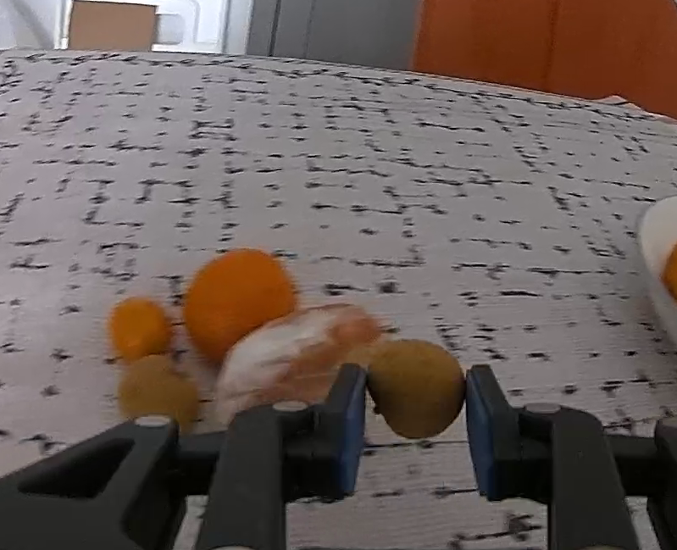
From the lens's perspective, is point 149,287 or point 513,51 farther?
point 513,51

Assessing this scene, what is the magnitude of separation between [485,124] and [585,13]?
19.01 inches

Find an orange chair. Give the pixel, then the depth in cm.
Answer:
[553, 21], 78.4 cm

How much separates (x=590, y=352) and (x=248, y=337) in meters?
0.152

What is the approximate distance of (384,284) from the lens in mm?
281

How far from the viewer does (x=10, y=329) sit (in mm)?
220

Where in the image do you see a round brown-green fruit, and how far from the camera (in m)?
(416,386), 0.135 m

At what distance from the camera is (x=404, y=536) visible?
183 mm

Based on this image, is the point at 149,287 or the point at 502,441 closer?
the point at 502,441

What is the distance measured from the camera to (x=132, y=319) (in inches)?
8.61

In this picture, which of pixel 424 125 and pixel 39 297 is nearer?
pixel 39 297

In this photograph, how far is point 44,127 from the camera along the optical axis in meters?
0.351

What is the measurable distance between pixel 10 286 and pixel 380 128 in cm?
26.3

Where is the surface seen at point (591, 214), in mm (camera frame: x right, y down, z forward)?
(156, -36, 368)

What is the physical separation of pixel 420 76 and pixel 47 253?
37.0 cm

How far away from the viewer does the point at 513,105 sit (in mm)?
504

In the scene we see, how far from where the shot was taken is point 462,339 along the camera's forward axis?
0.262m

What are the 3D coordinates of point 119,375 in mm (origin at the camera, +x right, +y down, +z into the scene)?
(-79, 36, 217)

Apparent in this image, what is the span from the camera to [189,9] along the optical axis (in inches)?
60.67
